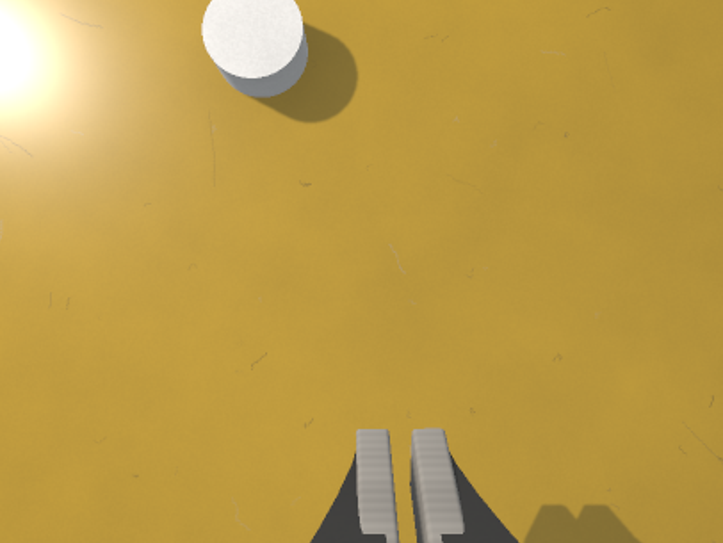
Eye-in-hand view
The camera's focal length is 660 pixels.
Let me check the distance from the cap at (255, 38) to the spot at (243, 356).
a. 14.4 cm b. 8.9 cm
b

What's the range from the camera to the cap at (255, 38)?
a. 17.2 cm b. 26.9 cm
a

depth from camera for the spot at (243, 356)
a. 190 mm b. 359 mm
a

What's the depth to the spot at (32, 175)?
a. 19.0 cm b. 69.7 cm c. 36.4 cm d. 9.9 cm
a

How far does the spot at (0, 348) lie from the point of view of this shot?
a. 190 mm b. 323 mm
a

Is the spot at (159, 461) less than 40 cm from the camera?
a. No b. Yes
b

